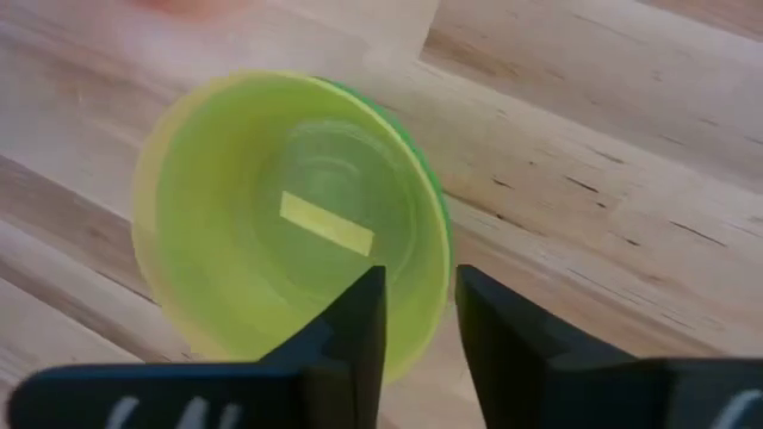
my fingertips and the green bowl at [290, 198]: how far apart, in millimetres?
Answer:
About 88mm
